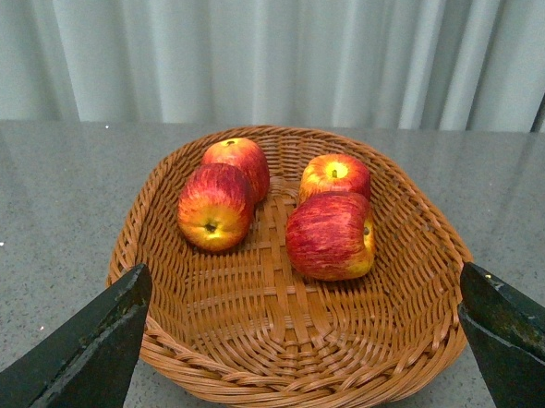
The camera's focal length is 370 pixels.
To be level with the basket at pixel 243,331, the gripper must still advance 92 mm.
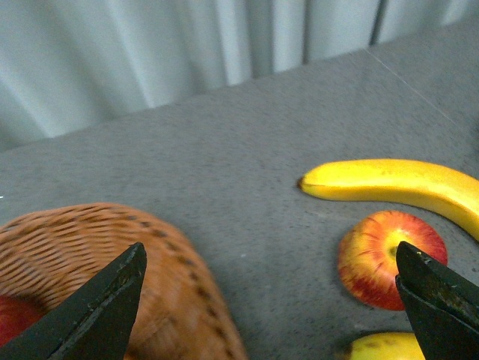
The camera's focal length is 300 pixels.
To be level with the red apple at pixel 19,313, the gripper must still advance 53 mm.
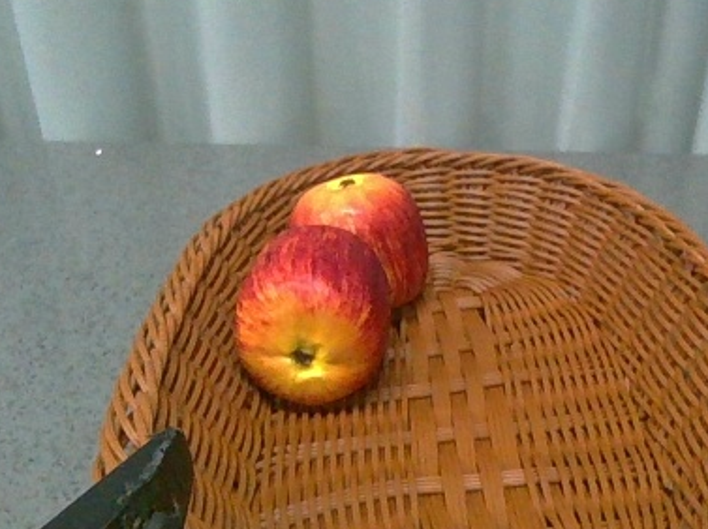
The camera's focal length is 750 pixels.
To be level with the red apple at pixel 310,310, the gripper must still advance 169 mm.
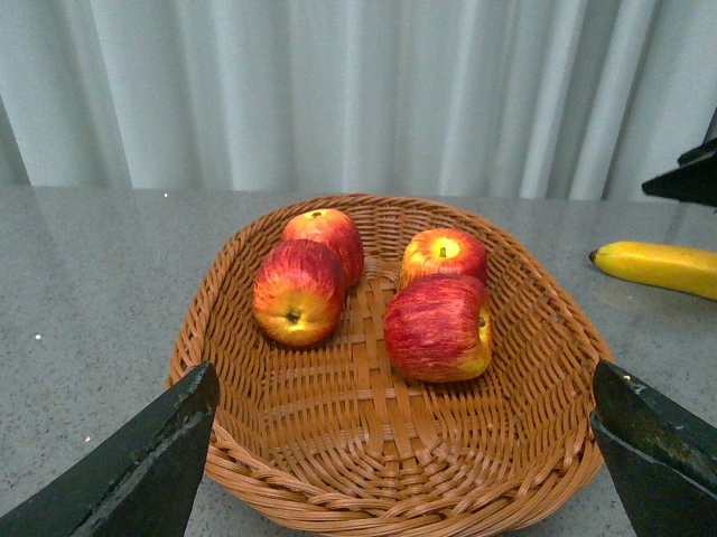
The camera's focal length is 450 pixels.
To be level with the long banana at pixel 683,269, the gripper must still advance 281 mm.
